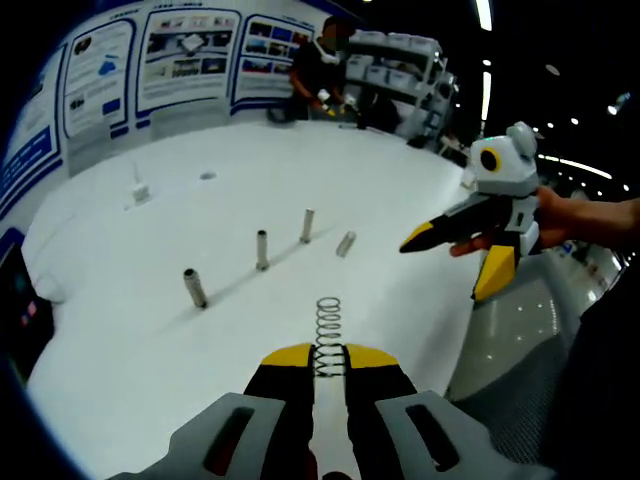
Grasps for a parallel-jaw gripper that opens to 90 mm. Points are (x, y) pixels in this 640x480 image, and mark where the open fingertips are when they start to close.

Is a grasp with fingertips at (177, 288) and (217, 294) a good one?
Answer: Yes

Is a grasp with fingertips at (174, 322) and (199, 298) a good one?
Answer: No

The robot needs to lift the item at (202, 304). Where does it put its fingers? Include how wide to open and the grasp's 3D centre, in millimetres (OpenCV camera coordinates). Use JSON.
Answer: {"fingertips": [[181, 298], [212, 284]], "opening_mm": 39, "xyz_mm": [-134, 49, 192]}

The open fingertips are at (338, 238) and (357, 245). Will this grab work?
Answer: Yes

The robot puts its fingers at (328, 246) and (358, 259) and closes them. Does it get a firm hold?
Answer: No

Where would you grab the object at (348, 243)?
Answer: [[330, 234], [364, 250]]

